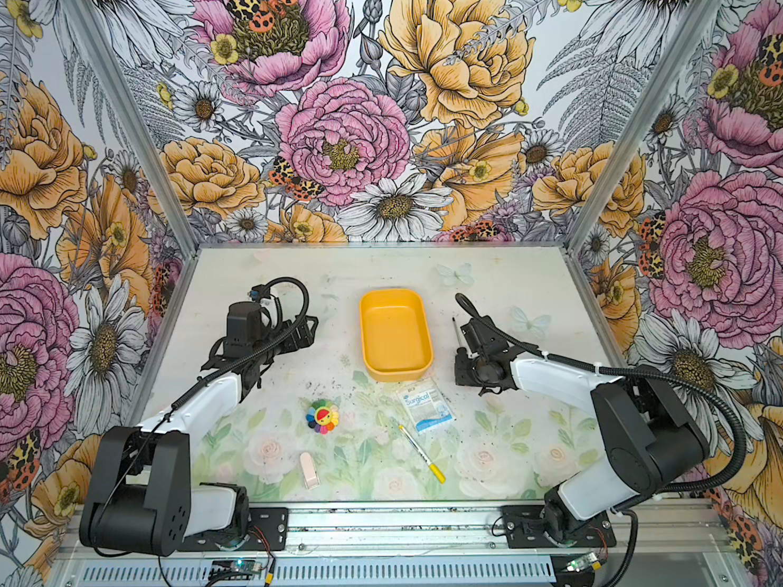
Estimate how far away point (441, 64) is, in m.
0.880
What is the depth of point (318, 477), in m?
0.795
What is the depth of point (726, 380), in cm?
75.5
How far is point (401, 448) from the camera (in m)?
0.852
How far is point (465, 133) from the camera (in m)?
1.001
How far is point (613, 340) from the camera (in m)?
1.084
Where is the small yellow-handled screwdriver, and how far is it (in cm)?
(437, 474), 81.6 cm
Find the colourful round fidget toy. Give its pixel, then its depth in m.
(322, 416), 0.881 m
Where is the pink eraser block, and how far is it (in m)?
(306, 462), 0.805 m
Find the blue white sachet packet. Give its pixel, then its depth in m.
(427, 410), 0.905 m
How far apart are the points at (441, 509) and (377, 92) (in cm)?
90.1
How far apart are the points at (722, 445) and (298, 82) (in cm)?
113.8
